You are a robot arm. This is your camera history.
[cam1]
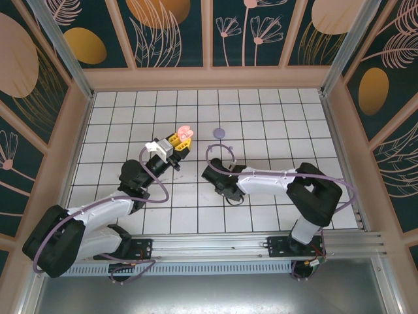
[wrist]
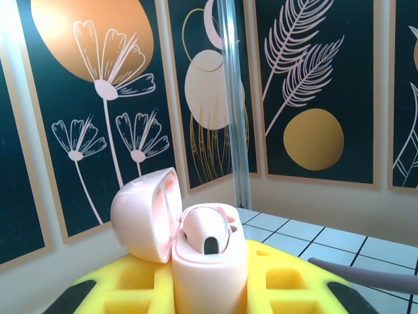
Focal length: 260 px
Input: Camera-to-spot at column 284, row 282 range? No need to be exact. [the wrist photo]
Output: Around 7 cm
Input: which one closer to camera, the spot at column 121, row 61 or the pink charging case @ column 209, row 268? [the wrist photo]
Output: The pink charging case @ column 209, row 268
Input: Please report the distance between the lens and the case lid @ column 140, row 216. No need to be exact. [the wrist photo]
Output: Around 6 cm
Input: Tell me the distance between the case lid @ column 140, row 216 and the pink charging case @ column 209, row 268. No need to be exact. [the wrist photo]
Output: Around 2 cm
